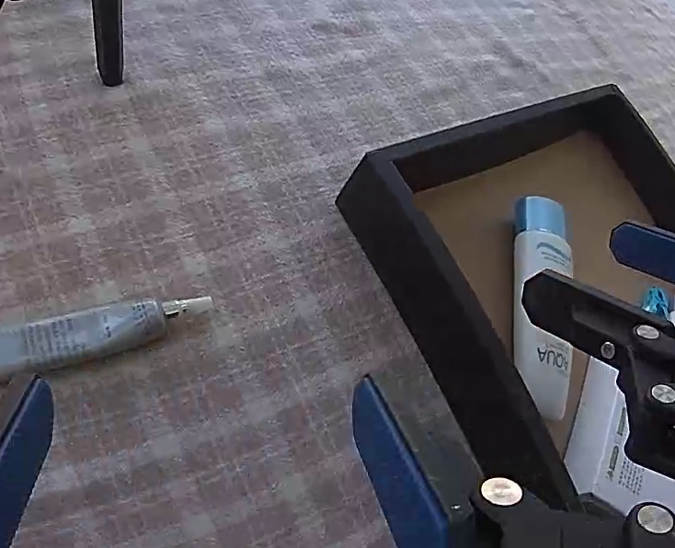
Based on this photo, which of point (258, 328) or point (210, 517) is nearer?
point (210, 517)

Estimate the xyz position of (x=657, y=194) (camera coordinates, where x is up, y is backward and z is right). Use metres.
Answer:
(0.063, -0.451, 0.296)

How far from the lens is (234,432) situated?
25.0 cm

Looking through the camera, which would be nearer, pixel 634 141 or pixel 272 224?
pixel 272 224

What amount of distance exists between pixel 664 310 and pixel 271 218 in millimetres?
316

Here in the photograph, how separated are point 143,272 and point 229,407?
7.8 centimetres

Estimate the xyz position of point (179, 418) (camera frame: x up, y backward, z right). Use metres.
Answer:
(-0.066, -0.242, -0.069)

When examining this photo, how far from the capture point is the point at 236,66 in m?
0.349

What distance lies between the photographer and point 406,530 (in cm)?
8.7

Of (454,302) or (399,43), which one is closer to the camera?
(454,302)

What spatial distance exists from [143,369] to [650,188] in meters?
0.446

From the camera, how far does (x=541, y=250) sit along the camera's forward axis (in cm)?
33.5

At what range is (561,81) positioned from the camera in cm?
50.3

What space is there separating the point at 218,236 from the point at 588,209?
0.984 feet

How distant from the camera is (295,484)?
25.0 cm

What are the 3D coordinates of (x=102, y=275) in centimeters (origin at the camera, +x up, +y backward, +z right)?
(-0.2, -25.5, -11.2)

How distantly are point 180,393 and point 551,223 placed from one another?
0.248 m

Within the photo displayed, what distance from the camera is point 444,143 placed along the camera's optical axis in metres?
0.320

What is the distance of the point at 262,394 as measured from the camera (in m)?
0.262

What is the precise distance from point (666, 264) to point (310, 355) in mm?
172

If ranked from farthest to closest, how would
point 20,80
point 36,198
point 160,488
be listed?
point 20,80 > point 36,198 > point 160,488

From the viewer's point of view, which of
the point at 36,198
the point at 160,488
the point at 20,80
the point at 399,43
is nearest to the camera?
the point at 160,488

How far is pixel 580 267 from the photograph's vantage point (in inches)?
15.35
